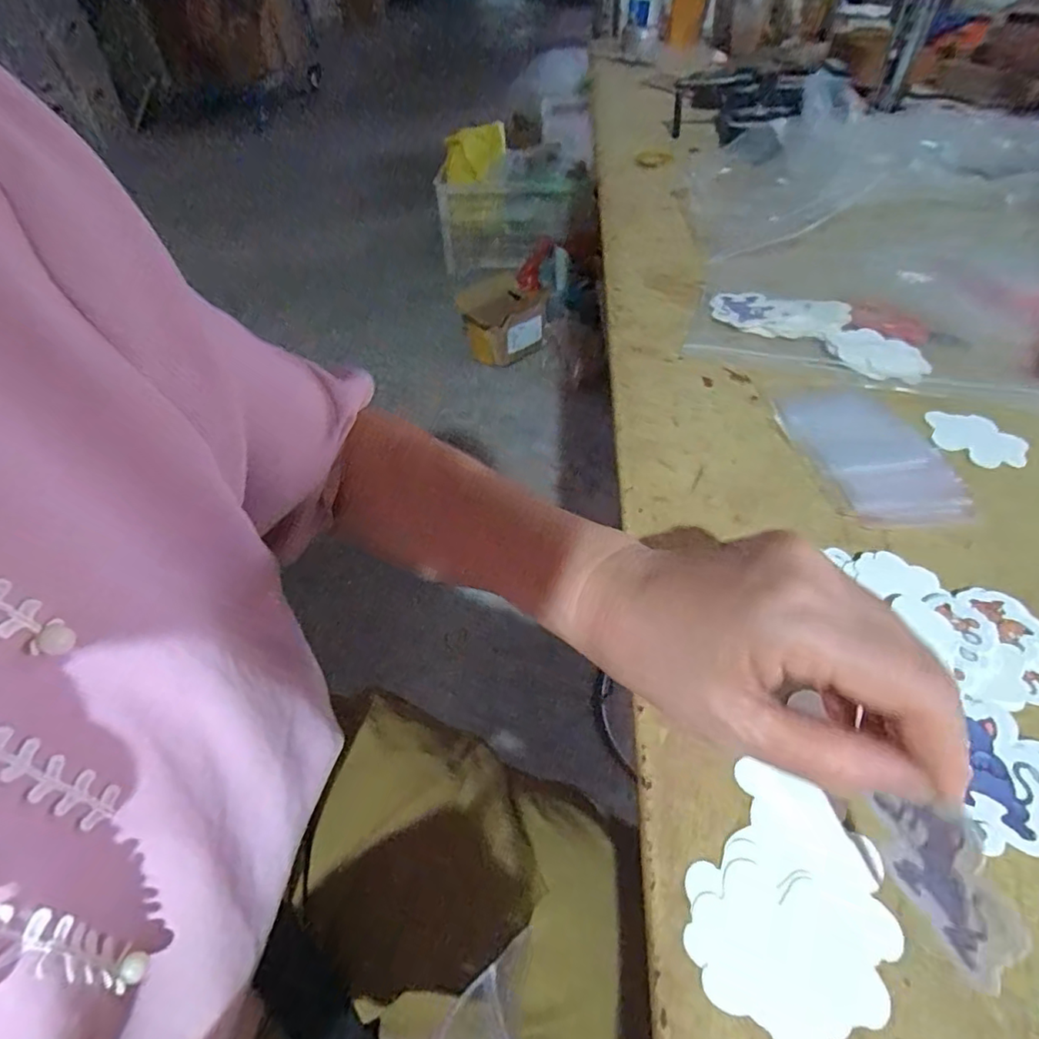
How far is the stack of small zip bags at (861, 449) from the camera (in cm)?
38.4
